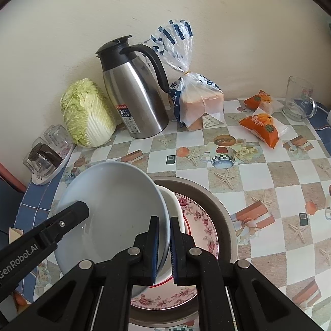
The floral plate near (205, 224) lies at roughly 20 centimetres from the camera.
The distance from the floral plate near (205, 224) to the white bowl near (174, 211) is 9 centimetres.
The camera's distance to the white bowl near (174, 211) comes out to 14 centimetres.
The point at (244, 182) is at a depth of 27 centimetres.
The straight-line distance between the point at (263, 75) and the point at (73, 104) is 55 centimetres.
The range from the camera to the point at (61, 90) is 43 centimetres.
